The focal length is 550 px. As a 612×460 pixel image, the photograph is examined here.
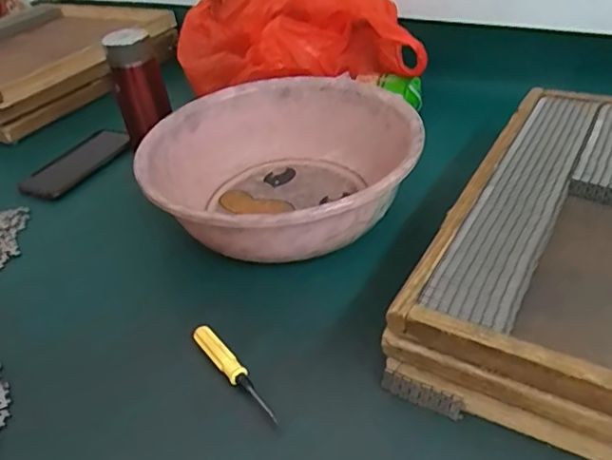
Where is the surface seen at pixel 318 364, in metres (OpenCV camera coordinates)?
(0.011, 0.112, 0.456)

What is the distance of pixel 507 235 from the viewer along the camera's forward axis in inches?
17.35

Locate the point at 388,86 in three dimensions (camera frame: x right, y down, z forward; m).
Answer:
(0.114, -0.200, 0.762)

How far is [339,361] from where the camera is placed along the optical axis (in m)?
0.456

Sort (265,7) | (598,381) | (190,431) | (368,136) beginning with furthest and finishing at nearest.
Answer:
(265,7)
(368,136)
(190,431)
(598,381)

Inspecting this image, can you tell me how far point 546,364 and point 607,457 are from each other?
83mm

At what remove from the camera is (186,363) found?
0.465 meters

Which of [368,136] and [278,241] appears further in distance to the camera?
[368,136]

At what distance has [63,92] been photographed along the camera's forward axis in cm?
92.0

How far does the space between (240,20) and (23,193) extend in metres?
0.401

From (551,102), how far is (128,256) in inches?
19.77

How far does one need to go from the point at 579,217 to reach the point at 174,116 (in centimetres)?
45.3

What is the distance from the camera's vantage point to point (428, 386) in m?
0.409

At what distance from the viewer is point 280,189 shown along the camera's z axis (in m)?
0.668

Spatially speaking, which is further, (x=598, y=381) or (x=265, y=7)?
(x=265, y=7)

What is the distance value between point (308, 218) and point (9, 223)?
40.7 cm

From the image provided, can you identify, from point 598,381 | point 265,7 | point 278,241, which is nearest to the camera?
point 598,381

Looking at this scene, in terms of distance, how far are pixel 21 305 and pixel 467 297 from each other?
467 millimetres

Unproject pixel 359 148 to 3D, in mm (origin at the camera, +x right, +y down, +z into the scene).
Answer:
(67, -101, 682)

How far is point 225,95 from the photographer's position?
0.694m

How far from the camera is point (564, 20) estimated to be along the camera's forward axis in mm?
745

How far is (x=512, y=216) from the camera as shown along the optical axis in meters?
0.461

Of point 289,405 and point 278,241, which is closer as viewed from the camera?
point 289,405
